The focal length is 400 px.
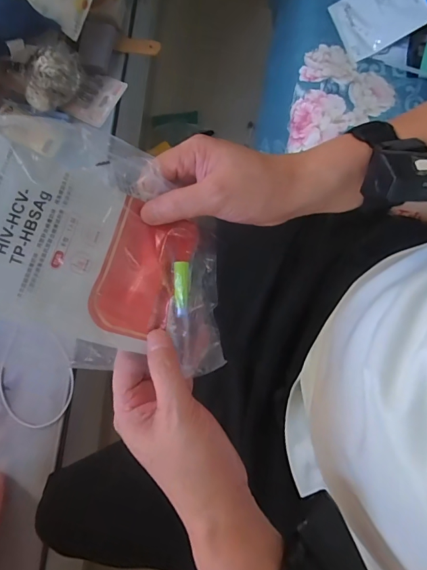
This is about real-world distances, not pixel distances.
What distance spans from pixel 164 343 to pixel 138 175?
12.3 centimetres

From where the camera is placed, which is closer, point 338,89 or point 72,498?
point 72,498

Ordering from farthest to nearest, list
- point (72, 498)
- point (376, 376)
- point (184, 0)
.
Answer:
point (184, 0), point (72, 498), point (376, 376)

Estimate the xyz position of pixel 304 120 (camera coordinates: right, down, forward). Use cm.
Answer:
(13.9, -25.7, 60.8)

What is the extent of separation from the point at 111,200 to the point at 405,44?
572 mm

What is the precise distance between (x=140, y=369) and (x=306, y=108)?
1.660ft

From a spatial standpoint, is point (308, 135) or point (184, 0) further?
point (184, 0)

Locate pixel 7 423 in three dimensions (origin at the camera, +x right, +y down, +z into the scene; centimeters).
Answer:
(-31.6, 20.8, 60.2)

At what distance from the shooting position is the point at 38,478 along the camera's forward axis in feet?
1.92

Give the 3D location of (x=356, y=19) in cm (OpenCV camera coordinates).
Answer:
(22.3, -41.8, 60.4)

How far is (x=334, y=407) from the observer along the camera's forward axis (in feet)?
1.09

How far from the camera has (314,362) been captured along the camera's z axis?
0.39 metres

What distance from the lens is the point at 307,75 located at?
2.026 ft

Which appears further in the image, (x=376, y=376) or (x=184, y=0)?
(x=184, y=0)

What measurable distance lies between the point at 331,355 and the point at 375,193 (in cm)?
15.1

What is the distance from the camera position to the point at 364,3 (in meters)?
0.60

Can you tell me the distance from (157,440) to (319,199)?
0.675 feet

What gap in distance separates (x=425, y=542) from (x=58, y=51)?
779 mm

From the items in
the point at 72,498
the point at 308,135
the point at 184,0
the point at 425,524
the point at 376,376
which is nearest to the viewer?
the point at 425,524

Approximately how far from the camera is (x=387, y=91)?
23.90 inches

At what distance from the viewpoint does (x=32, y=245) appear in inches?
9.62

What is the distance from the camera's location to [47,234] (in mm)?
248

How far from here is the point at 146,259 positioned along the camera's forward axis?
287 mm
